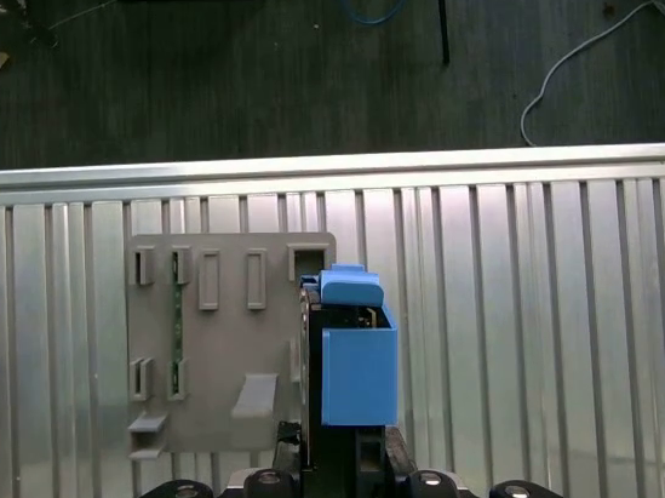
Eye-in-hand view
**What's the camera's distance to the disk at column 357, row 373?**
approx. 12.1 centimetres

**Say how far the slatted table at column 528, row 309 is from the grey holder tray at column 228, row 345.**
approx. 31.1 centimetres

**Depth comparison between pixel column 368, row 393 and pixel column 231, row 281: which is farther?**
pixel column 231, row 281

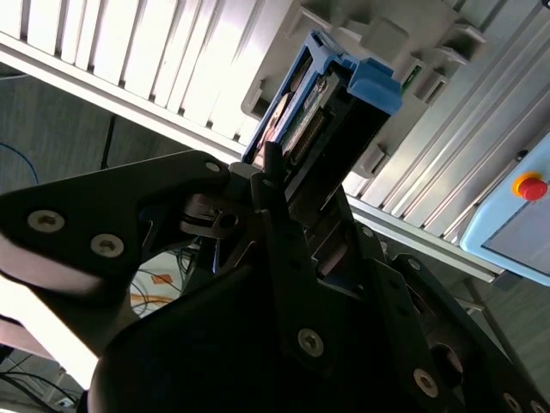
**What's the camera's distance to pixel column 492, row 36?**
approx. 38.9 centimetres

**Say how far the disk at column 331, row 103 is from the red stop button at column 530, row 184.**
approx. 42.4 centimetres

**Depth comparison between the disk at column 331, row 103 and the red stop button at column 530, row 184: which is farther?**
the red stop button

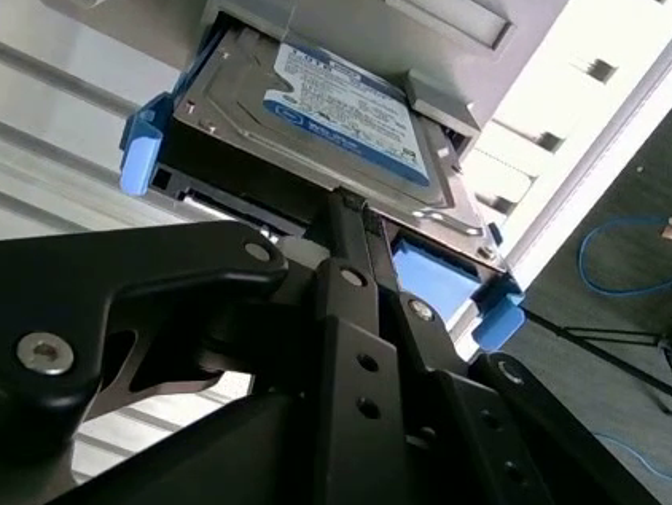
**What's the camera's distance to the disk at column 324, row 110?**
approx. 21.4 centimetres

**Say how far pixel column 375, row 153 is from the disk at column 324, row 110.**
approx. 2.5 centimetres

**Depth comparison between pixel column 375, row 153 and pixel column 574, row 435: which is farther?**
pixel column 375, row 153

